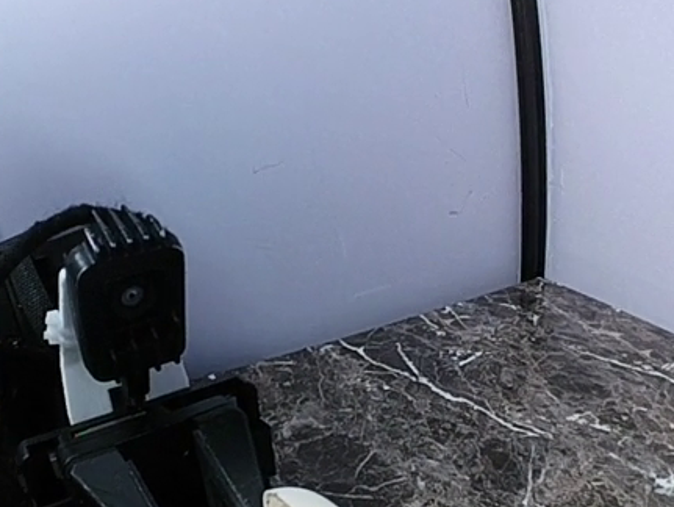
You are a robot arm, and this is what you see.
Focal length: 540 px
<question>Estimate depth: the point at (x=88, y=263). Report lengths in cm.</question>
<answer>About 13.8 cm.</answer>
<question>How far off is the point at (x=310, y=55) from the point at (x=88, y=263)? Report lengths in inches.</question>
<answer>About 20.9 in.</answer>
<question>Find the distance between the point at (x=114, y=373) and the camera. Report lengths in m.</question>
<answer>About 0.161 m.</answer>
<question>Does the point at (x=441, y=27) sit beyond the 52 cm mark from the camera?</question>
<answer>Yep.</answer>
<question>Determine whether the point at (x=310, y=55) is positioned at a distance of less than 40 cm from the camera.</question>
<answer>Nope.</answer>
